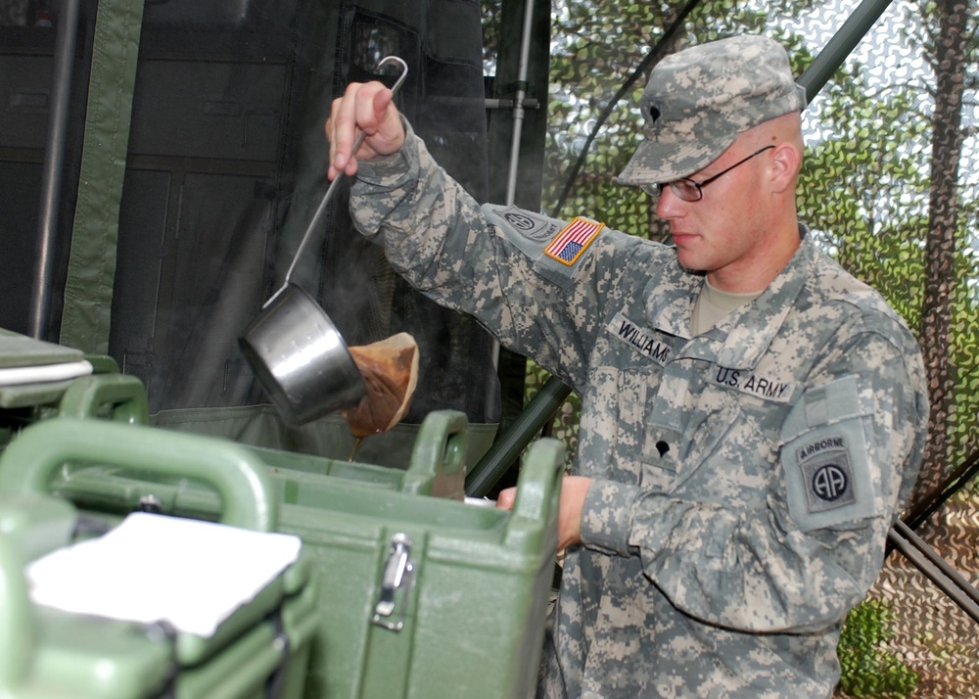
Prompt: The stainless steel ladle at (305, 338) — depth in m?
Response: 1.51

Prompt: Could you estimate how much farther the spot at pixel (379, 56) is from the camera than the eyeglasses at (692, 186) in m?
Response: 0.57

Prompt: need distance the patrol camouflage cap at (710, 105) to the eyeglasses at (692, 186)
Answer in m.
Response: 0.09

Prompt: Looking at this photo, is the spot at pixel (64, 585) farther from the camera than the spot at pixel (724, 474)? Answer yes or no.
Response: no

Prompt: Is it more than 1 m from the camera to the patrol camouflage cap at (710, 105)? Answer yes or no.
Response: yes

